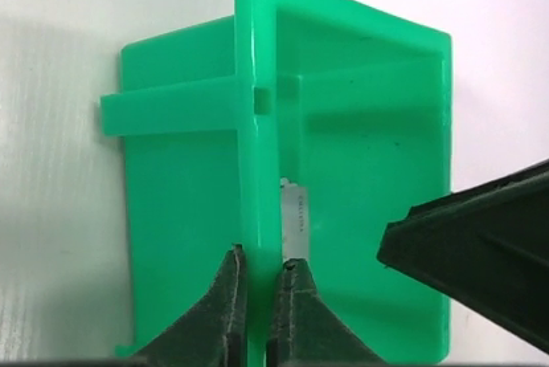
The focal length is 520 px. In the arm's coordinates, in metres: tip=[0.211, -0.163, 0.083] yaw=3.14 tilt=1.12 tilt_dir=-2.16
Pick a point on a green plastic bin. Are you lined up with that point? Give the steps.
Green plastic bin: at (302, 105)
Going straight down, the gripper lands at: (206, 259)
Error right in the picture ≈ 0.081 m
Error up in the picture ≈ 0.062 m
Picture right, in the arm's axes = (cos(yaw), sin(yaw)) = (cos(3.14), sin(3.14)) = (-1.000, 0.002)
Picture up, in the arm's axes = (-sin(yaw), cos(yaw)) = (-0.002, -1.000)
Move = error right × picture right + error up × picture up = 0.081 × (-1.000, 0.002) + 0.062 × (-0.002, -1.000) = (-0.081, -0.062) m
Target = tip + move = (0.211, -0.163) + (-0.081, -0.062) = (0.130, -0.225) m
Distance to move = √((-0.081)² + (-0.062)²) = 0.102 m
Lined up (within 0.02 m)? 0.102 ≥ 0.02, so no
